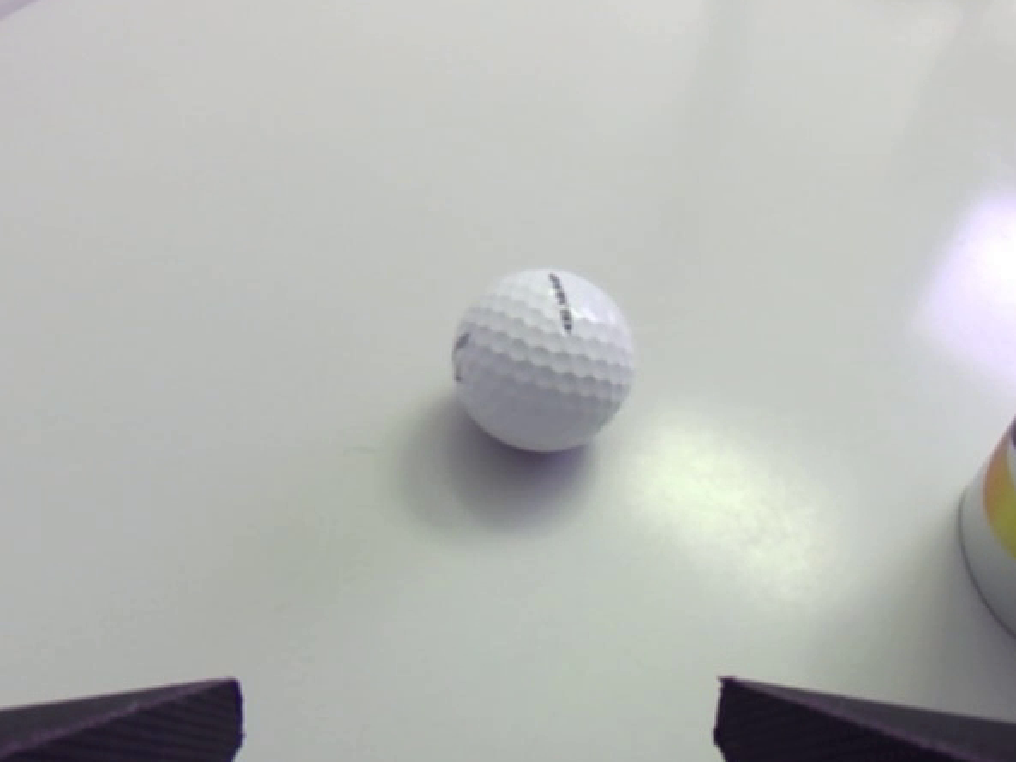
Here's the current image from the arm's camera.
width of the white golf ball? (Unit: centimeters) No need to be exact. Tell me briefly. 4 centimetres
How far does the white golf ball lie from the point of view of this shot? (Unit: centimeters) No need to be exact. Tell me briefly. About 16 centimetres.
